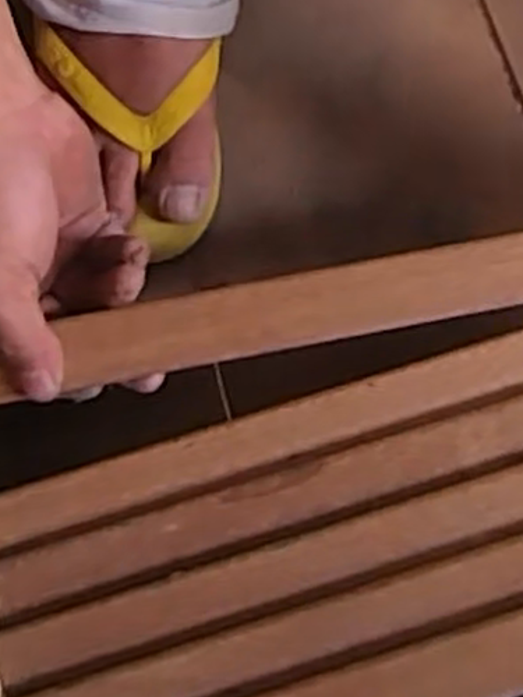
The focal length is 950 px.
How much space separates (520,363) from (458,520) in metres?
0.068

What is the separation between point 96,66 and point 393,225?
170mm

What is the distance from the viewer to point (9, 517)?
0.420 m

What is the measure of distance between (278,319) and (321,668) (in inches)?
5.30

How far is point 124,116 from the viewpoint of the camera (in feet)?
1.559

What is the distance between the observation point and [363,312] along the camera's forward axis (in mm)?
408

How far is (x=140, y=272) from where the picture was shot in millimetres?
399

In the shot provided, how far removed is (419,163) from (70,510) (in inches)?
9.45

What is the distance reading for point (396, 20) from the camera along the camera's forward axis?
0.506m

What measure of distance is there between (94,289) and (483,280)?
0.555 feet

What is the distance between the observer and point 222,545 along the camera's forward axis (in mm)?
404

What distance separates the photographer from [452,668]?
1.246 ft

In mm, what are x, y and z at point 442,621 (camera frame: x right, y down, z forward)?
(71, 103, 383)

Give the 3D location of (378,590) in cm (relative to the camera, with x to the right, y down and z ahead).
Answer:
(4.7, 9.2, 38.8)

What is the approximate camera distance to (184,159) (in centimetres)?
47.6

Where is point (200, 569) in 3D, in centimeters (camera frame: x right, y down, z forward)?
(-2.3, 8.4, 40.0)

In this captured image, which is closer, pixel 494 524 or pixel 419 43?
pixel 494 524

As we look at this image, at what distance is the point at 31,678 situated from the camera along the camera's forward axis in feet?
1.337

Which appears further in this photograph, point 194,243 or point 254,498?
point 194,243

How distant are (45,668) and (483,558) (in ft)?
0.575
